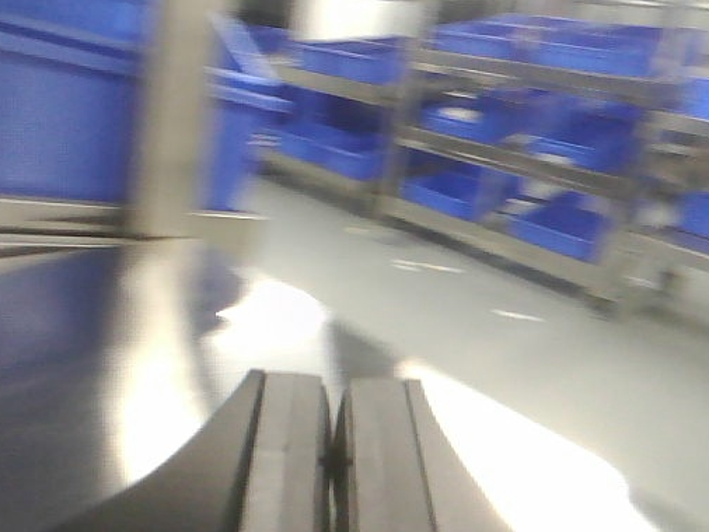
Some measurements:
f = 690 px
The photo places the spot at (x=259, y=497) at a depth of 8.3 cm.
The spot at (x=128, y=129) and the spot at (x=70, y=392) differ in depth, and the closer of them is the spot at (x=70, y=392).
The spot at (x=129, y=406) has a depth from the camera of 40.6 cm.
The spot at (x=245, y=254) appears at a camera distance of 82.3 cm.
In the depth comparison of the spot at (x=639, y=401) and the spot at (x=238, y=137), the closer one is the spot at (x=238, y=137).
